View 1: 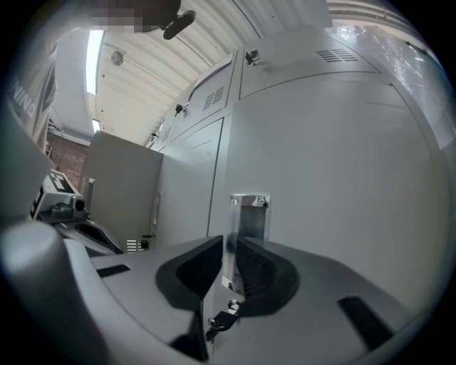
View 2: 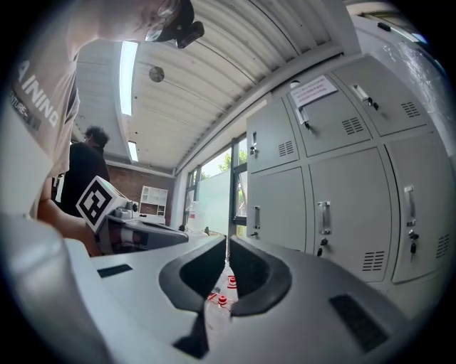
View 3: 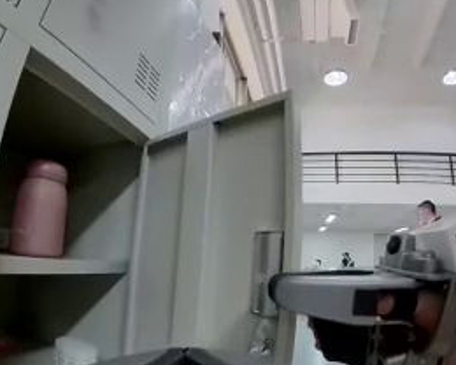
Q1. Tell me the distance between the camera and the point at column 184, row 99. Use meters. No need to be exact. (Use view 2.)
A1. roughly 1.47 meters

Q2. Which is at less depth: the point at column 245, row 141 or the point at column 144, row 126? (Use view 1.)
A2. the point at column 245, row 141

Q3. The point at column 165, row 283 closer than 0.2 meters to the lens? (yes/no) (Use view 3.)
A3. no

